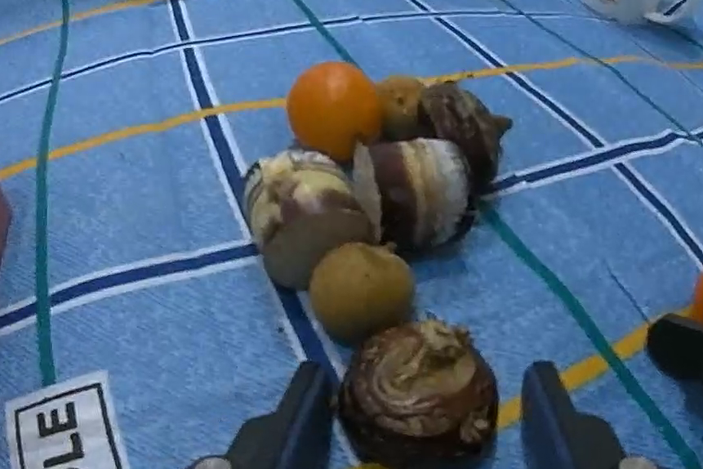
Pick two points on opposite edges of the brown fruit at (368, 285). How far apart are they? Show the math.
True span ≈ 2.8 cm
Edge pixels: (314, 312), (408, 266)
Apparent span = √((408 − 314)² + (312 − 266)²) = 105 px
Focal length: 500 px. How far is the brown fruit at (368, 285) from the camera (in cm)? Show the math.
Distance = focal length × true span ÷ apparent span = 500 × 2.8 ÷ 105 = 13.3 cm
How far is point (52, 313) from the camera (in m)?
0.12
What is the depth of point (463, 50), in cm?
26.7
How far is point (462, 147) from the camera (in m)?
0.16
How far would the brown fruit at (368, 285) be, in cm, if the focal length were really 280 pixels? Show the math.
Distance = focal length × true span ÷ apparent span = 280 × 2.8 ÷ 105 = 7.5 cm
